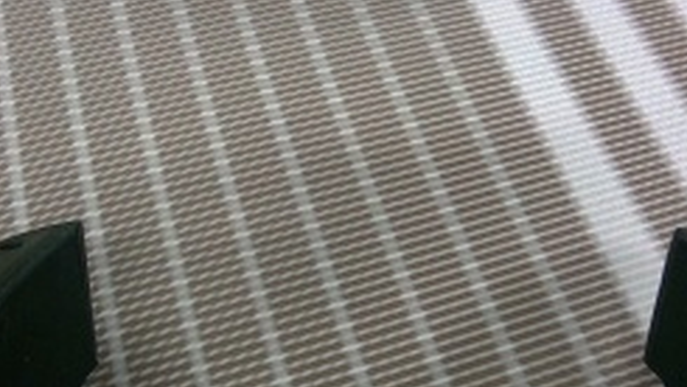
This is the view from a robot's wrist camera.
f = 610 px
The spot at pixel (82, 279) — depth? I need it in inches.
About 3.3 in from the camera.
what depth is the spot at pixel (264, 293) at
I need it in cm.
Maybe 10.6 cm.
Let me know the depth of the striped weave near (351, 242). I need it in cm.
About 11.2 cm.
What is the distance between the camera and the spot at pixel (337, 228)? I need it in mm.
The spot at pixel (337, 228) sits about 113 mm away.
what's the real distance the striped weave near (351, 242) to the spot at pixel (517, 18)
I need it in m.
Straight line: 0.067 m.
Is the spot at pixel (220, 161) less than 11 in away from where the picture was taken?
Yes
